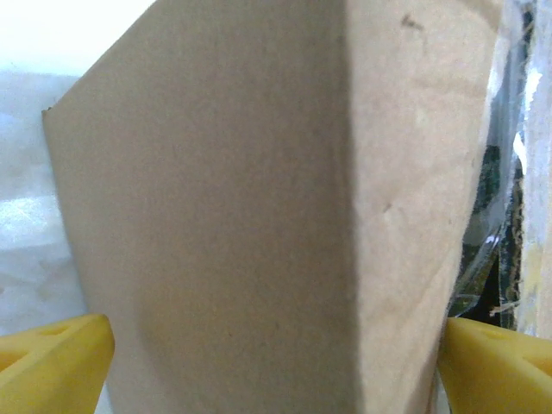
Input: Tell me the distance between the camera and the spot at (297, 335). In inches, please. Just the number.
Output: 2.5
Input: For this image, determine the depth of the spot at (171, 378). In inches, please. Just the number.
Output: 4.1
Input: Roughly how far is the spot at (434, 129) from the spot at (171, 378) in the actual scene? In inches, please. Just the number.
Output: 3.9
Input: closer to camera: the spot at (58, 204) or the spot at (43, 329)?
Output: spot at (43, 329)
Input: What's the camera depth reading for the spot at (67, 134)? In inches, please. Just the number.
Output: 5.2
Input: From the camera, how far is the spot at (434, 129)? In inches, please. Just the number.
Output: 2.5
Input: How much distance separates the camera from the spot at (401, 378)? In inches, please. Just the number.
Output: 2.6
